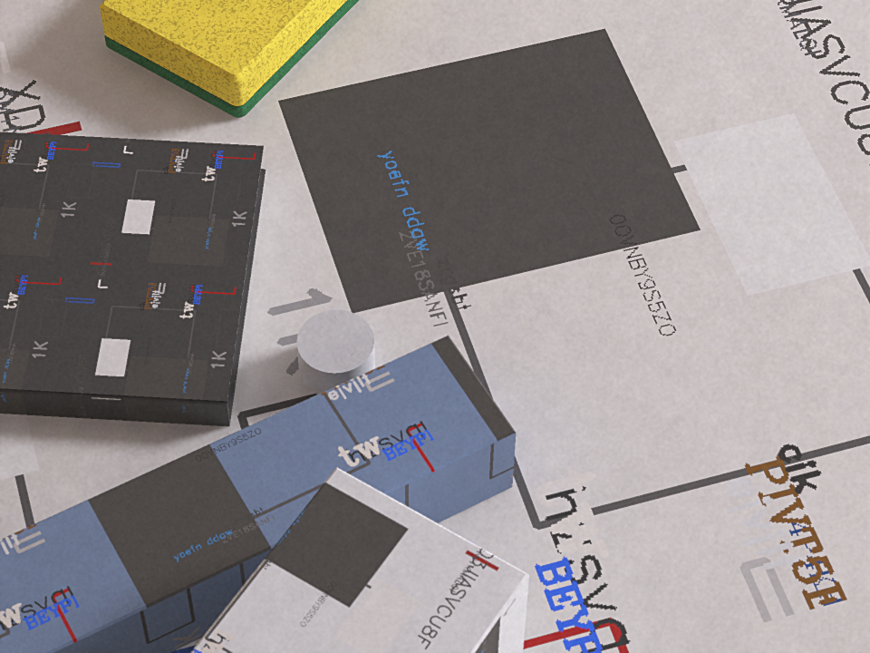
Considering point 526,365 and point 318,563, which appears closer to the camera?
point 318,563

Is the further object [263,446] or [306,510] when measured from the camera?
[263,446]

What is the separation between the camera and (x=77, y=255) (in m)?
0.82

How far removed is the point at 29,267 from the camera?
2.696ft

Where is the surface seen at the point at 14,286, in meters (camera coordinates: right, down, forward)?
(-0.156, -0.015, 0.817)

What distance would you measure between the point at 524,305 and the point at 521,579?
17.7 cm

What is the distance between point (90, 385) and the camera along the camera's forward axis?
791 mm

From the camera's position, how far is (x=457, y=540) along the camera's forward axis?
2.250 feet

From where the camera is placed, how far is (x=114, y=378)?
0.79 meters

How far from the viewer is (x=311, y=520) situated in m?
0.69

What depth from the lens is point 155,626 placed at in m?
0.73

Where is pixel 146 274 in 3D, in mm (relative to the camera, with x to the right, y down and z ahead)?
(-107, -19, 820)

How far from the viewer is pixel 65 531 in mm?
730

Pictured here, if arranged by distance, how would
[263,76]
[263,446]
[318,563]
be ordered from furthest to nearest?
[263,76] → [263,446] → [318,563]

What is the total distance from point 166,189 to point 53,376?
0.09m

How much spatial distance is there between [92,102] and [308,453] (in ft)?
0.71

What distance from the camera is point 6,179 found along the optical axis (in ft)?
2.78

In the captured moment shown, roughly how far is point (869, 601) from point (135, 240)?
30.0 cm

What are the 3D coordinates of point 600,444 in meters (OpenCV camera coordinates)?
(0.060, 0.043, 0.796)

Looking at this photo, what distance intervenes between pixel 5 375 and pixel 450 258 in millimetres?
174

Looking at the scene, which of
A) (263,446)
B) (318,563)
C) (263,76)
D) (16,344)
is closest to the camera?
(318,563)

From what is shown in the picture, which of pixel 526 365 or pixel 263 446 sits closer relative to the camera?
pixel 263 446

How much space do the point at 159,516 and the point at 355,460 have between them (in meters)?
0.07
